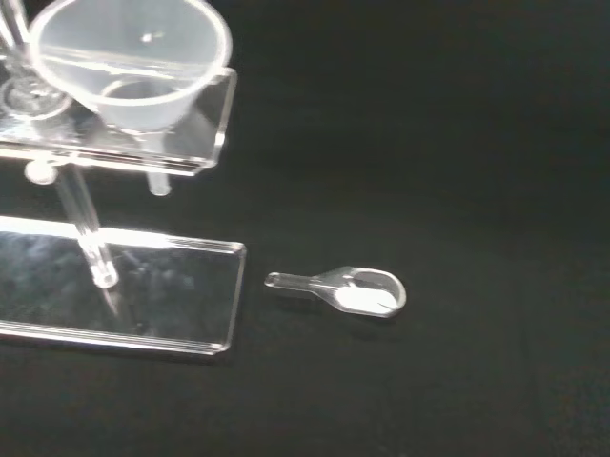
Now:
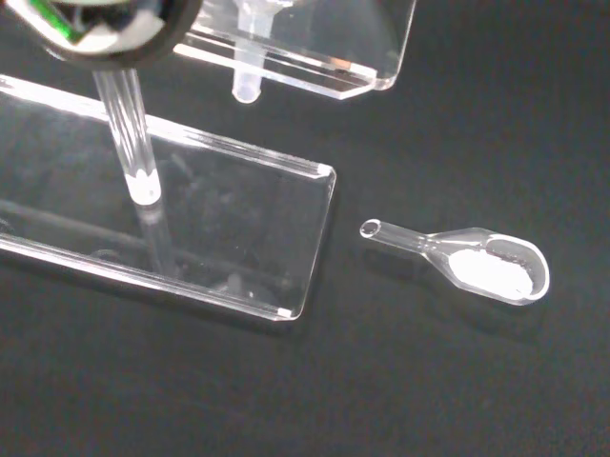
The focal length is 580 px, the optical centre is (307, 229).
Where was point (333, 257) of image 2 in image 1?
[249, 304]
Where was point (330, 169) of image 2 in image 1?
[241, 245]
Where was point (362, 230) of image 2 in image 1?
[266, 281]
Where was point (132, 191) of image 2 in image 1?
[95, 280]
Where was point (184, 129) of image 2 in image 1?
[129, 232]
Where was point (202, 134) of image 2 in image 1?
[143, 234]
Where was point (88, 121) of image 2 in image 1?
[62, 239]
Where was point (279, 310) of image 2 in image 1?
[213, 345]
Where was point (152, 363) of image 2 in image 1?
[122, 396]
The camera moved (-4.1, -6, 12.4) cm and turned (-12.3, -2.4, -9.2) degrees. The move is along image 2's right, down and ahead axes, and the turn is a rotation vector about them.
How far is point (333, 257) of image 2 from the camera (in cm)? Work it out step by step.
Match in image 1: (249, 304)
Lens distortion: small
Without the rotation = (249, 304) rotated by (12.3, 2.4, 9.2) degrees = (272, 171)
Parallax in y = 171 - 257 = -86 px
Pixels from centre = 171 - 229 = -58 px
Depth = (focal length * move down - pixels from centre * move ahead) / parallax = (580 * (-6) - (-58) * 12.4) / (-86) = (-3480 - (-719.2)) / (-86) = -2760.8 / (-86) = 32.1 cm
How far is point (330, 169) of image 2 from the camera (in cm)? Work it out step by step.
Match in image 1: (241, 245)
Lens distortion: small
Without the rotation = (241, 245) rotated by (12.3, 2.4, 9.2) degrees = (273, 111)
Parallax in y = 111 - 169 = -58 px
Pixels from centre = 111 - 229 = -118 px
Depth = (focal length * move down - pixels from centre * move ahead) / parallax = (580 * (-6) - (-118) * 12.4) / (-58) = (-3480 - (-1463.2)) / (-58) = -2016.8 / (-58) = 34.8 cm
